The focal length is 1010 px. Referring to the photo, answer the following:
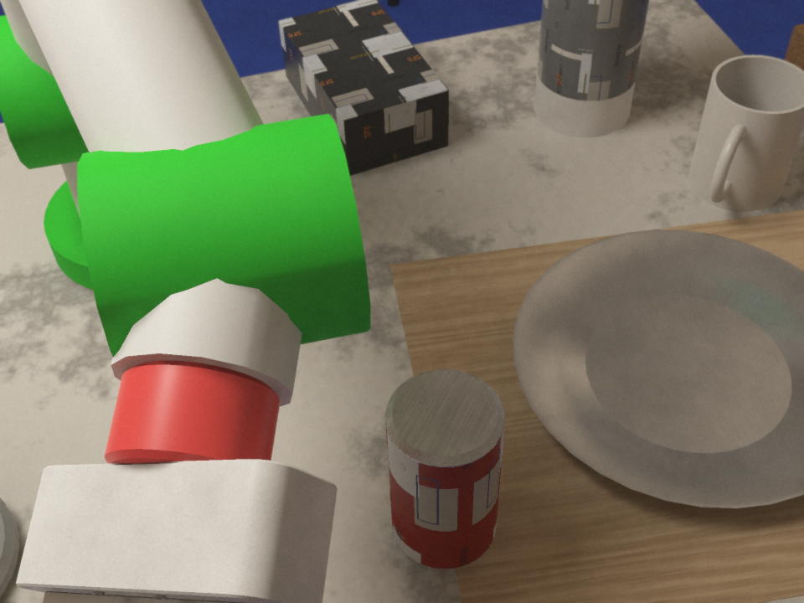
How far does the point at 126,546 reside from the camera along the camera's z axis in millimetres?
409

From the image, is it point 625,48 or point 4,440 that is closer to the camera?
point 4,440

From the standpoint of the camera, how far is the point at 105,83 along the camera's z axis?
0.46 m

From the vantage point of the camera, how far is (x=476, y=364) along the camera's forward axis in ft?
2.41

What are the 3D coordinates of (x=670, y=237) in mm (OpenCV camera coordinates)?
(209, -50, 788)

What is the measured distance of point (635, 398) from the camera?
70.5 cm

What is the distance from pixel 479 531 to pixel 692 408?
0.19 m

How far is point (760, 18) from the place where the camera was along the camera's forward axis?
2.27 meters

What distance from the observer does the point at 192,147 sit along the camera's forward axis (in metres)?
0.45

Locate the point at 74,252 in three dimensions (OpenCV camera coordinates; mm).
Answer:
(-251, -38, 775)

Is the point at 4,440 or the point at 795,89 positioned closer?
the point at 4,440

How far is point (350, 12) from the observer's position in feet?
3.10

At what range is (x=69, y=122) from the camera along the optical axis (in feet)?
2.25

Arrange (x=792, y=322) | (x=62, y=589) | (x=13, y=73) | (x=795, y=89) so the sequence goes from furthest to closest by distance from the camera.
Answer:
1. (x=795, y=89)
2. (x=792, y=322)
3. (x=13, y=73)
4. (x=62, y=589)

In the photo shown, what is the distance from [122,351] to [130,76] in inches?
4.97

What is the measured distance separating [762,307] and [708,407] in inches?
4.12

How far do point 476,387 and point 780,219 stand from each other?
39.3 cm

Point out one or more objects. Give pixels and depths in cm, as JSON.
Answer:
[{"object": "plate", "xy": [672, 365], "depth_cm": 72.4}, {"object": "mug", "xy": [748, 132], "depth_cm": 78.0}]
